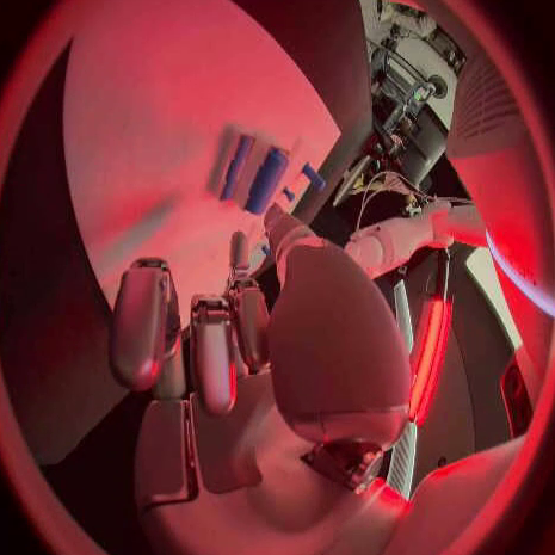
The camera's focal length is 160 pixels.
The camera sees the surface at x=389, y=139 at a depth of 0.440 m.
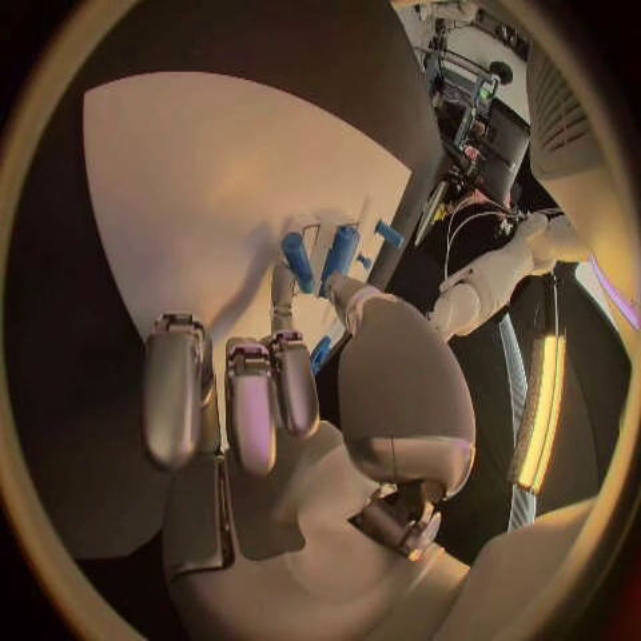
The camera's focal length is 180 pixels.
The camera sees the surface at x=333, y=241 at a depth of 0.151 m.
